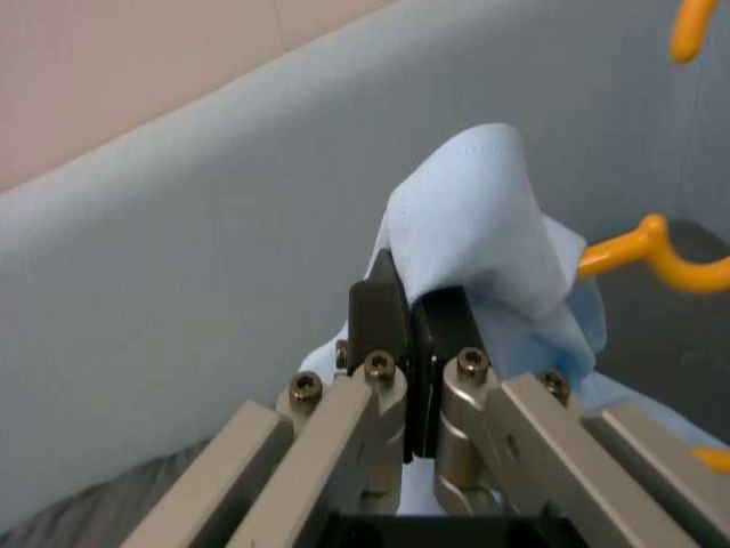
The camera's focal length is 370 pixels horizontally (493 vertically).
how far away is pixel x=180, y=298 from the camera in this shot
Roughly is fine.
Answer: about 55 cm
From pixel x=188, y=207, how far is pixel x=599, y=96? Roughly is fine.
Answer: about 61 cm
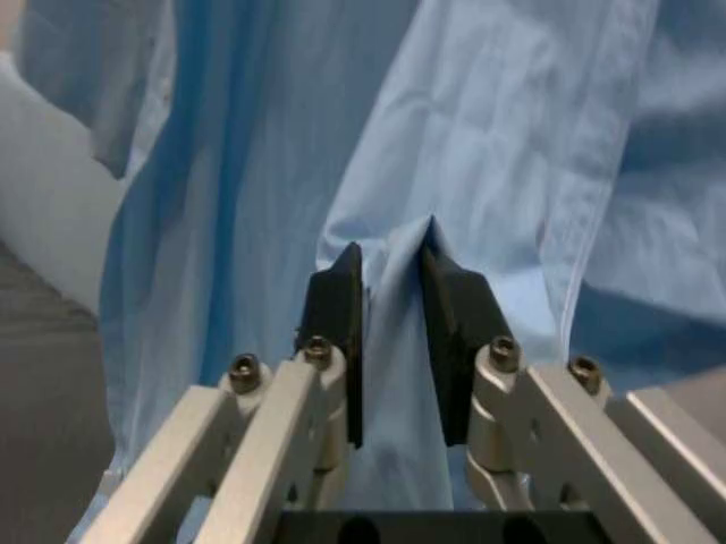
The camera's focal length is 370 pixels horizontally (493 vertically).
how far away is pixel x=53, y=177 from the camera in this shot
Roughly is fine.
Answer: about 94 cm
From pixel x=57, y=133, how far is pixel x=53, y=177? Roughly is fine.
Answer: about 9 cm
